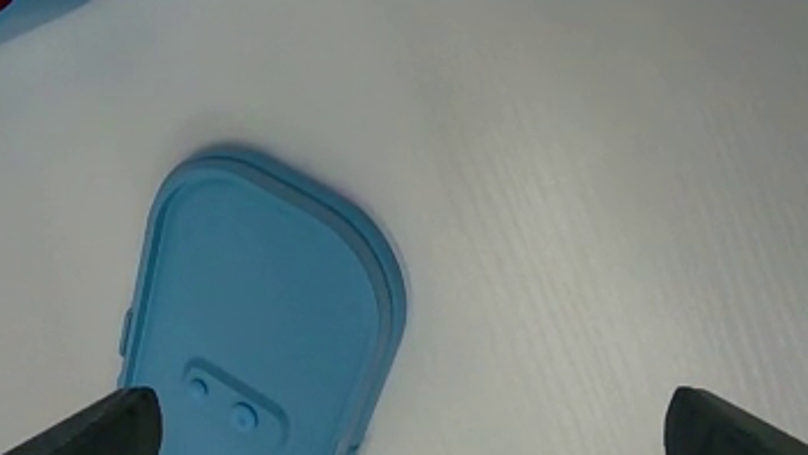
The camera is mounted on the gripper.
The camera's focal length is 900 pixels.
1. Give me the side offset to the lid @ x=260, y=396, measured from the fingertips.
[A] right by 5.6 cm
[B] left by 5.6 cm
[B] left by 5.6 cm
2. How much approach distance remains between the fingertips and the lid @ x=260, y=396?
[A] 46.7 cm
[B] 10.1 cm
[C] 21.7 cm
[B] 10.1 cm
